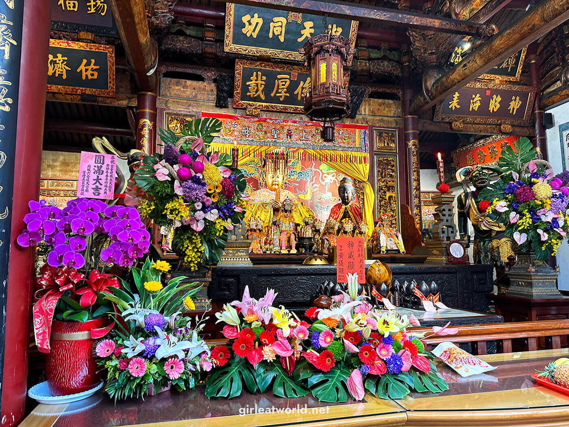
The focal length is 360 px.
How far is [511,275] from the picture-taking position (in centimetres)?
302

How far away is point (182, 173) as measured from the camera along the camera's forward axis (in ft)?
5.27

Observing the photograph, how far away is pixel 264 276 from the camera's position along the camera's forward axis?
2.96m

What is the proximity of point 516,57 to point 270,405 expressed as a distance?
772 cm

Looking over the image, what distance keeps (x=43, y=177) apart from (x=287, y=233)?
5643mm

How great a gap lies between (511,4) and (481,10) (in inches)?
28.0

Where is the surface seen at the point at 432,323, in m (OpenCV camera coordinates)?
(0.64, 0.48, 1.59)

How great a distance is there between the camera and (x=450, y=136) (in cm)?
902

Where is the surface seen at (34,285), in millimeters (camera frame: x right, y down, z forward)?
(-686, 197, 999)

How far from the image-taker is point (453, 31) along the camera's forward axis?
4.73 meters

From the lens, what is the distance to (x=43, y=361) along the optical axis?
1106mm

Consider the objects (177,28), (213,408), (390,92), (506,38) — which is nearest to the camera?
(213,408)

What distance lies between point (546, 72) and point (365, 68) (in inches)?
135

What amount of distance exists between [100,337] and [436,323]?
4.33ft

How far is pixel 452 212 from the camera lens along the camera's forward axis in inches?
156

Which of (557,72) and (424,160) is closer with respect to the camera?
(557,72)

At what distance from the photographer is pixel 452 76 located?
17.7ft

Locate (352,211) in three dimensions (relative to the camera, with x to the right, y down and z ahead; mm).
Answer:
(851, -28, 4555)

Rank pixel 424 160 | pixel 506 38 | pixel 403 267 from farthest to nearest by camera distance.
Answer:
pixel 424 160
pixel 506 38
pixel 403 267

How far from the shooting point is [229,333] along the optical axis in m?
1.03

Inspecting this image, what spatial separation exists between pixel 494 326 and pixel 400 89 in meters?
6.37

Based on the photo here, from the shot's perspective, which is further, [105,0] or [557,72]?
[557,72]

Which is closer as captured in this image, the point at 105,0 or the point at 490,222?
the point at 490,222
